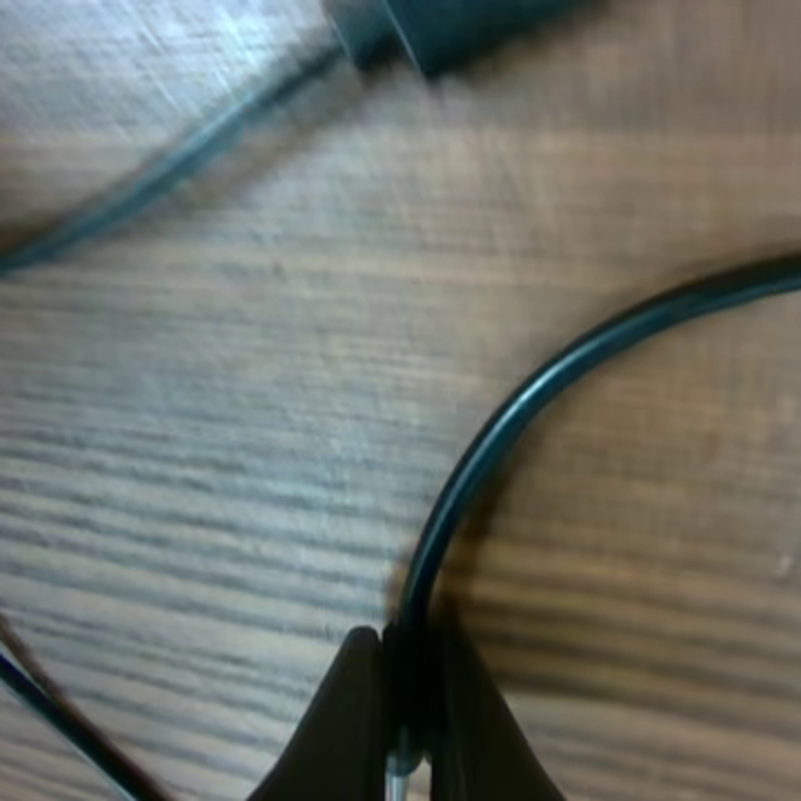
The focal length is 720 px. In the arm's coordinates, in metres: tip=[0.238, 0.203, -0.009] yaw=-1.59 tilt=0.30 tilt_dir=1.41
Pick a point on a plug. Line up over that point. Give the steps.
Plug: at (448, 32)
Where the gripper would land: (422, 640)
Offset right in the picture: about 0.003 m
Offset up in the picture: about 0.075 m
Picture right, in the arm's axes = (cos(yaw), sin(yaw)) = (cos(-1.59), sin(-1.59)) = (-0.019, -1.000)
Picture up, in the arm's axes = (-sin(yaw), cos(yaw)) = (1.000, -0.019)
Move = offset right * picture right + offset up * picture up = 0.003 * (-0.019, -1.000) + 0.075 * (1.000, -0.019) = (0.075, -0.004) m
New position = tip + move = (0.238, 0.203) + (0.075, -0.004) = (0.313, 0.199) m
Length of the move = sqrt(0.075^2 + (-0.004)^2) = 0.075 m
Already lined up (within 0.02 m)? 0.075 >= 0.02, so no
